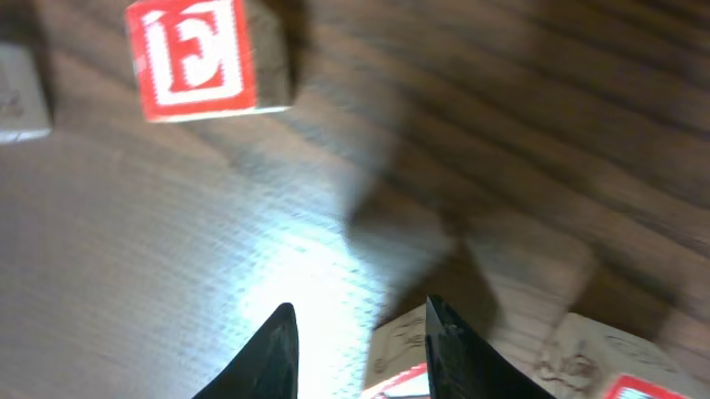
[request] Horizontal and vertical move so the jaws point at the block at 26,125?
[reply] left: 11.2 centimetres / up: 4.3 centimetres
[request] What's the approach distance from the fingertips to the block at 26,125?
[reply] 4.9 centimetres
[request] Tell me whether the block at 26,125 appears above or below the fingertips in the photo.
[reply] above
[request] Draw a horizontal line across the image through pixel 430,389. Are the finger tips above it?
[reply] yes
